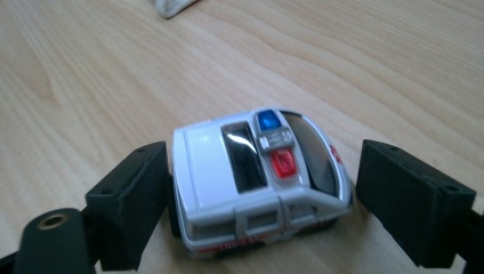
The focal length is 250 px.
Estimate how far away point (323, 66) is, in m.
0.137
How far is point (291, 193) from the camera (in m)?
0.077
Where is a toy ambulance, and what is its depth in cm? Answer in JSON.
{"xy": [259, 180], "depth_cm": 8.0}
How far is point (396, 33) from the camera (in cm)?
14.9
